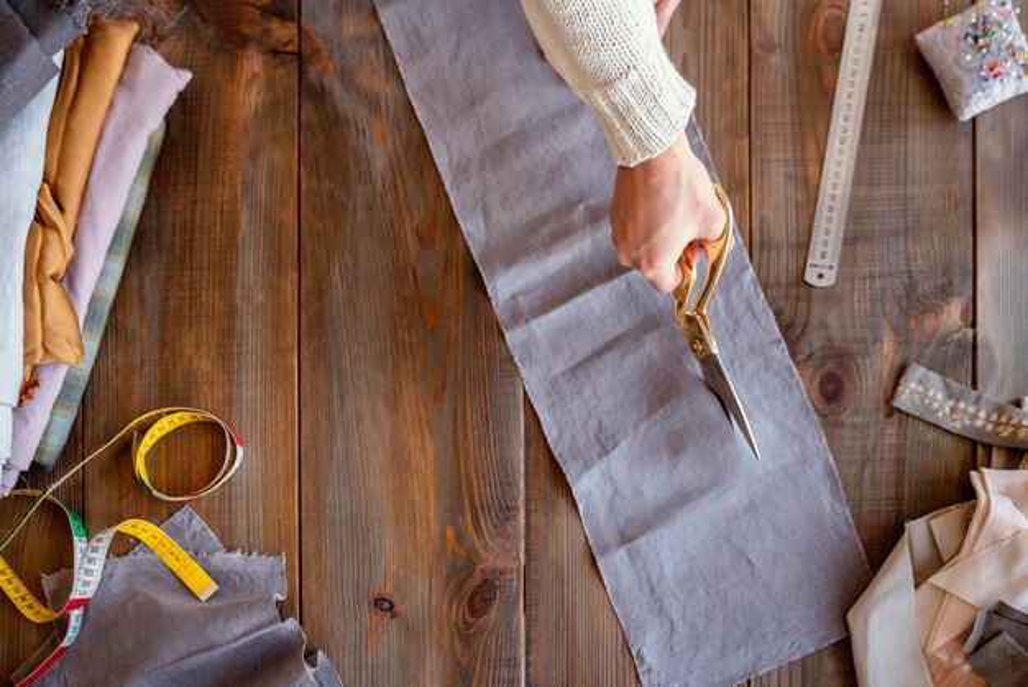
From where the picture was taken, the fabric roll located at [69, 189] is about 4.3 feet away.
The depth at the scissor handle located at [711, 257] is 4.0 feet.
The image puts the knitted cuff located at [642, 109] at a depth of 3.6 feet.
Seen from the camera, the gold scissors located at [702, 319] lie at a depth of 4.2 feet.
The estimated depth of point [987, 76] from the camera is 4.4 feet.
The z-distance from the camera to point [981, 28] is 4.4 feet.
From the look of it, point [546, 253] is 4.5 feet from the camera.
